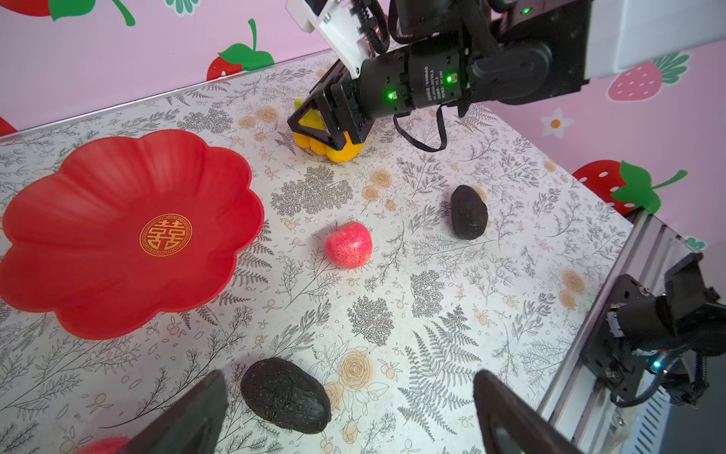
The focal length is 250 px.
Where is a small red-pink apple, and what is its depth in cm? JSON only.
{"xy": [349, 243], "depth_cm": 32.2}
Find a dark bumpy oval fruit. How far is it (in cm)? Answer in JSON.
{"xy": [283, 394], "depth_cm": 23.6}
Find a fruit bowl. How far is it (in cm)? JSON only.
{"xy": [127, 232], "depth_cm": 32.5}
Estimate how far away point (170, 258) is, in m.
0.32
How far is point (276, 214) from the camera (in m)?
0.38
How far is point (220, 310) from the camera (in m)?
0.31
